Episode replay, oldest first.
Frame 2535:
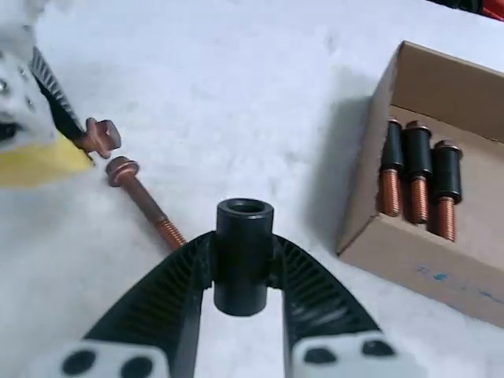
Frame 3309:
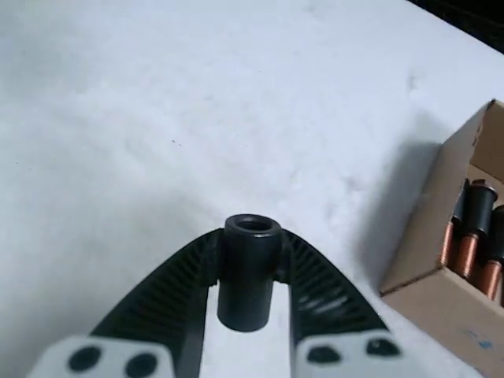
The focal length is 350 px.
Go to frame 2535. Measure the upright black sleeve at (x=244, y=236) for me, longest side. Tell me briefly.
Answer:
The physical length of the upright black sleeve at (x=244, y=236) comes to roughly 42 millimeters.
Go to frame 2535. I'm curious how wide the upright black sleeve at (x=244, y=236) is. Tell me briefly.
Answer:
The estimated width of the upright black sleeve at (x=244, y=236) is 24 millimeters.
